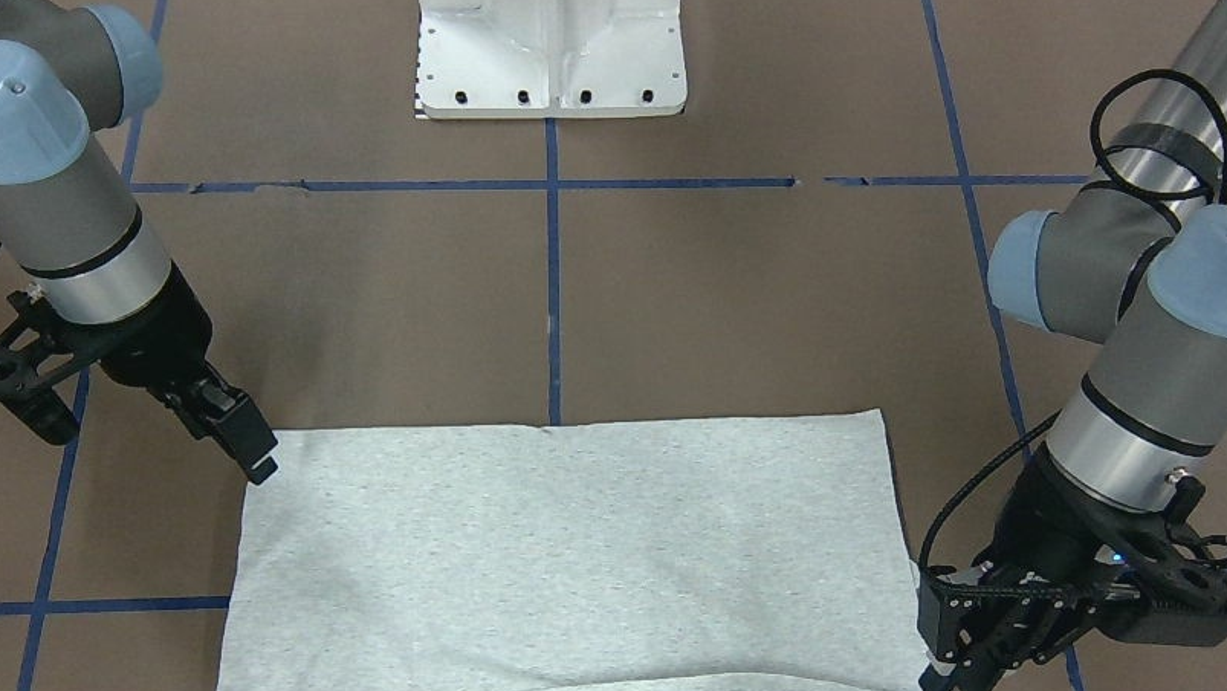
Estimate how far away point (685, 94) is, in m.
1.04
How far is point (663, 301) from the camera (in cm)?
95.7
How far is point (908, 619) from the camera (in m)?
0.83
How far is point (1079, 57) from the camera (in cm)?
110.2
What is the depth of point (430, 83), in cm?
102.3
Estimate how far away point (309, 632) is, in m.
0.79
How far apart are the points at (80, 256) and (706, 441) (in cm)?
48.0
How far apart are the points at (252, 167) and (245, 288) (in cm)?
13.7
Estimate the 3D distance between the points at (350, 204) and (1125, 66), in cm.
80.2
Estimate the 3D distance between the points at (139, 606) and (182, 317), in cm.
26.8
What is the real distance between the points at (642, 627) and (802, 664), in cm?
12.6
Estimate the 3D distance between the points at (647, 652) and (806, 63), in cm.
63.2
